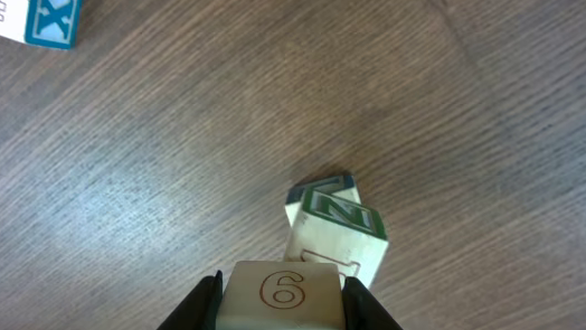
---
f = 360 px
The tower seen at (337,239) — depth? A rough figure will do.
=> The depth is 12 cm.
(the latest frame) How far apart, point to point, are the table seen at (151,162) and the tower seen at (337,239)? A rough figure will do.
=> Roughly 11 cm in a straight line.
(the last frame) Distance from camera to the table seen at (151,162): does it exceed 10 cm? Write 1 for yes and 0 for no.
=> 1
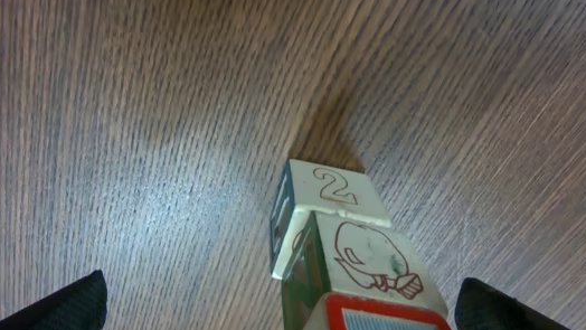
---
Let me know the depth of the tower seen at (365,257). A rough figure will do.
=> It's 9 cm away.
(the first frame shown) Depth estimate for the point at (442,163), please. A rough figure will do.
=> 17 cm, roughly.
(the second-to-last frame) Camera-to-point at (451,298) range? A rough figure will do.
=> Its depth is about 18 cm.
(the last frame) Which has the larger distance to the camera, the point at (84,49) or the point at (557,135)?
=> The point at (557,135) is more distant.
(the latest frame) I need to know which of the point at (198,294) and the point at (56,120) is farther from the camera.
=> Looks like the point at (198,294).
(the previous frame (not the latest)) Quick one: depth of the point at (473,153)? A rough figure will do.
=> Its depth is about 17 cm.
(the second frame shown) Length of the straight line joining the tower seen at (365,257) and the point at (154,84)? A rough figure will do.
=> 8 cm or so.
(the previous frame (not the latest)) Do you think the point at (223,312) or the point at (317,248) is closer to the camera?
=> Closer: the point at (223,312)
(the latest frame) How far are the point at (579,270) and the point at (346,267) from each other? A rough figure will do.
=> About 15 cm apart.
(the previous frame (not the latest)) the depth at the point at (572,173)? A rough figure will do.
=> 16 cm.
